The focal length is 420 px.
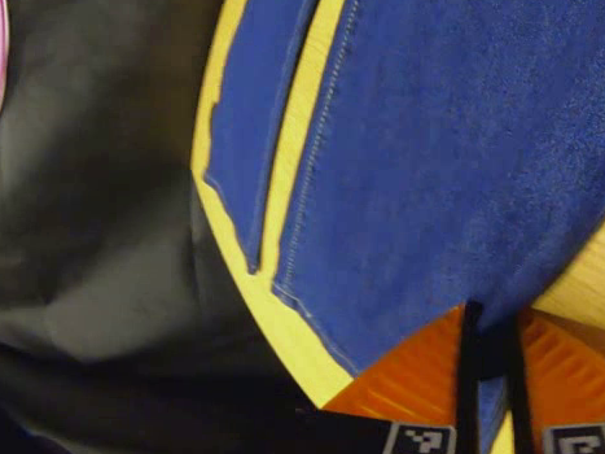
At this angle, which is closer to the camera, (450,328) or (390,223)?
(450,328)

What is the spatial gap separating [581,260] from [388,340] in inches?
4.30

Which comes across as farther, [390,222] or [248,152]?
[248,152]

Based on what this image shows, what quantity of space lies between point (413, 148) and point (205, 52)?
556mm

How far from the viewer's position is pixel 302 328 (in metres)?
0.30

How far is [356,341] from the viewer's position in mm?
215

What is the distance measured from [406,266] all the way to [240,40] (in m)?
0.35

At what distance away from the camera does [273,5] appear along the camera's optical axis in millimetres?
322

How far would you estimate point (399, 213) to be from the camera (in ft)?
0.57

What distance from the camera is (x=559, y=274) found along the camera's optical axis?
0.11m

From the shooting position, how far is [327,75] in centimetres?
22.4

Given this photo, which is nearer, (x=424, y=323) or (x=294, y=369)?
(x=424, y=323)

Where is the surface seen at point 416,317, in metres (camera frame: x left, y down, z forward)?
(-0.045, 0.044, 0.169)

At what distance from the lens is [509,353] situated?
0.341 feet

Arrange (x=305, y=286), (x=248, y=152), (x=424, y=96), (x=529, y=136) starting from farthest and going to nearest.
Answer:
(x=248, y=152) → (x=305, y=286) → (x=424, y=96) → (x=529, y=136)

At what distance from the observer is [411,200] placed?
16.6 cm

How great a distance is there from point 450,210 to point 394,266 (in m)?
0.05

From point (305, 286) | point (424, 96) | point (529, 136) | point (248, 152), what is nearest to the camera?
point (529, 136)

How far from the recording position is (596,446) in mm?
55

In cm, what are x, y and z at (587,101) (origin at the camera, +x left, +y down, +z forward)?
(-7.7, -3.9, 8.9)

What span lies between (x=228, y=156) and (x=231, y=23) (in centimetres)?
23.6

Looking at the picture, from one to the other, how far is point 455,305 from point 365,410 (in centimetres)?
7.3

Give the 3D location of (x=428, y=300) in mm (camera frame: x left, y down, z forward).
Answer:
(-48, 34, 162)
